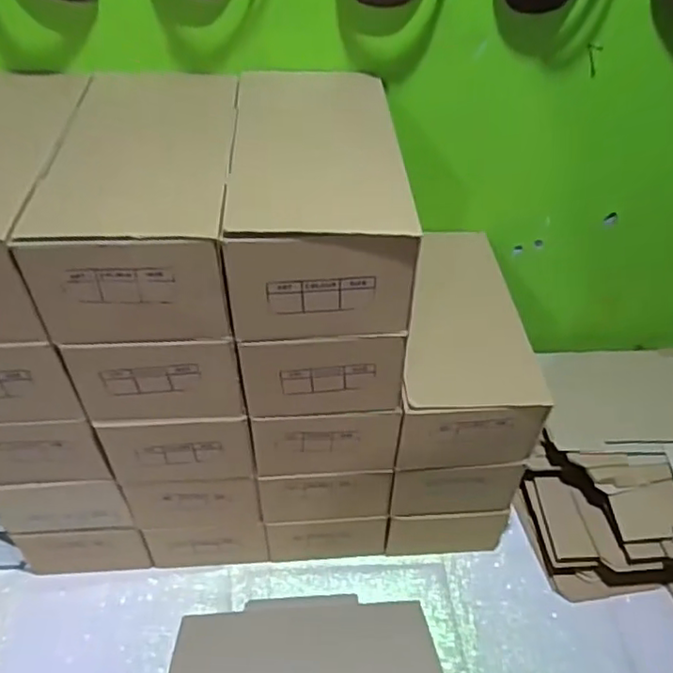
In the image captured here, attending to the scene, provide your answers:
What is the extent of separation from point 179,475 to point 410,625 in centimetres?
31.8

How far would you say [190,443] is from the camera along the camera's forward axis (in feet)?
1.894

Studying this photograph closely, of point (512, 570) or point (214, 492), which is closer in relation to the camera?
point (214, 492)

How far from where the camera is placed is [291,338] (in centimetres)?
48.9

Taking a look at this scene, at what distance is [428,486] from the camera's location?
66.4 centimetres

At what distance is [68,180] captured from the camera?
0.462 metres

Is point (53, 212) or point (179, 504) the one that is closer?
point (53, 212)

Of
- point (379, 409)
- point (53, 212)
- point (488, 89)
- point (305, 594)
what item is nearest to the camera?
point (53, 212)

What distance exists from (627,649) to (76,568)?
658 mm

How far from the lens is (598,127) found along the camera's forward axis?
2.201 feet

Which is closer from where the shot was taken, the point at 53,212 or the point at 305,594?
the point at 53,212

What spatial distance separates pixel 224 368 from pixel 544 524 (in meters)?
0.479

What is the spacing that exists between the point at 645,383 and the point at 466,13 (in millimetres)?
481

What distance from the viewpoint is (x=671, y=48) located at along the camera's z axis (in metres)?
0.615

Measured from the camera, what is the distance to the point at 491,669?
0.687 m

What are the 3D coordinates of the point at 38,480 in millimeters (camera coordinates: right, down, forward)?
(-297, 143, 610)

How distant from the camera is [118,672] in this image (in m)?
0.671

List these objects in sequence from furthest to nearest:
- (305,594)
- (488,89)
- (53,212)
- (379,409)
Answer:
(305,594) > (488,89) > (379,409) > (53,212)

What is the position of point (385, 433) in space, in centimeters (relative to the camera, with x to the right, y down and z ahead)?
(4.7, 9.3, 58.7)

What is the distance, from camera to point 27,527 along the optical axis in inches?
26.66

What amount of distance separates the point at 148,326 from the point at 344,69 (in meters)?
0.331

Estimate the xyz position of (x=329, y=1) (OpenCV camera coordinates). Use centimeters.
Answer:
(-0.7, -30.9, 56.6)

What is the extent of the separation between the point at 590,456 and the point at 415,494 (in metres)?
0.230
